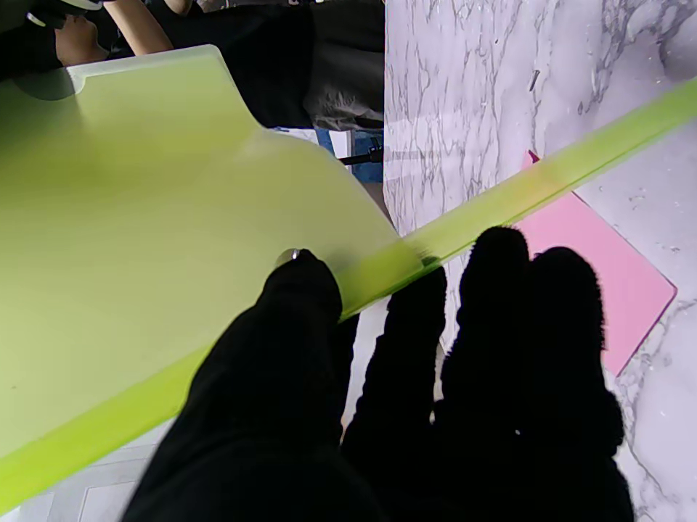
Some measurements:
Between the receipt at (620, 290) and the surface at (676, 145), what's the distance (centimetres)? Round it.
about 9 centimetres
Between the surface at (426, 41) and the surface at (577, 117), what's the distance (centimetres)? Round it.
about 34 centimetres
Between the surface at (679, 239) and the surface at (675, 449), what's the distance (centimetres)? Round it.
about 11 centimetres
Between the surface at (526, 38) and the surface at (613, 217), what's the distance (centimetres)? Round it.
about 16 centimetres
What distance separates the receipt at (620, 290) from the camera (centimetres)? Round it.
about 23 centimetres
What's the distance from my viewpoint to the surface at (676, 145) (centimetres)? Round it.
about 19 centimetres
